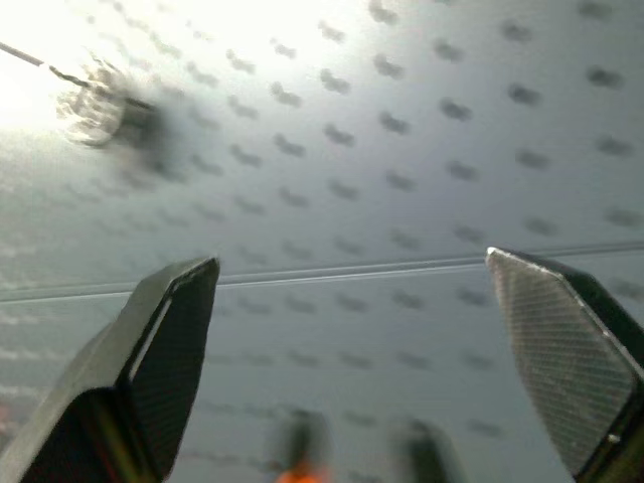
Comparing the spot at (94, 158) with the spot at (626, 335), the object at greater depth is the spot at (94, 158).
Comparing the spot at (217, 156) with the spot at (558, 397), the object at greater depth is the spot at (217, 156).
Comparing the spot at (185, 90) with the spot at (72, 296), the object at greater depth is the spot at (72, 296).
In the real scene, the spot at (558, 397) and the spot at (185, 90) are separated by 9.9 in, point to point.
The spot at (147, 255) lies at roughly 10.7 in from the camera.
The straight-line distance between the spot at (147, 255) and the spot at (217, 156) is 3.4 in.
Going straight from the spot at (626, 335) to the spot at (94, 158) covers 12.2 in.
